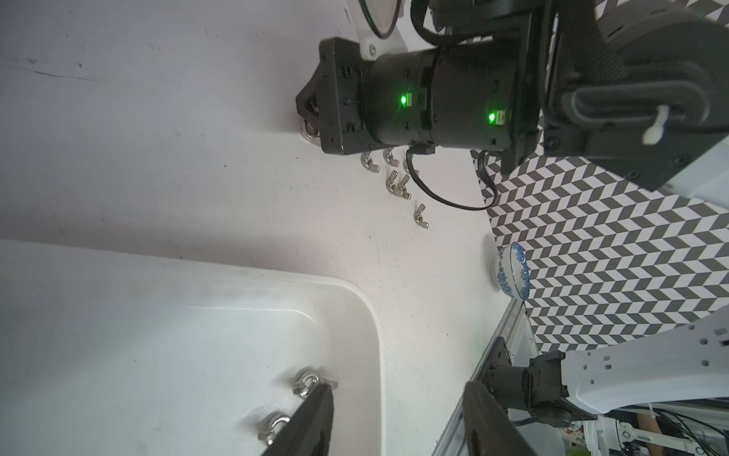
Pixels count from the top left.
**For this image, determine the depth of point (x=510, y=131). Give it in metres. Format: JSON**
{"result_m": 0.145}

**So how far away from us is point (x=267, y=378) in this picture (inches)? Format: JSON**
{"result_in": 7.6}

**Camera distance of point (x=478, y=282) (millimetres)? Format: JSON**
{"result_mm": 495}

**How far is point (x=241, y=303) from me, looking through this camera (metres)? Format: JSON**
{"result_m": 0.189}

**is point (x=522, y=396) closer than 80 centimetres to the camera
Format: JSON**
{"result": true}

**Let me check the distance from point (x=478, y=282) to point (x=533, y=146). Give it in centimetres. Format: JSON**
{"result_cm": 37.0}

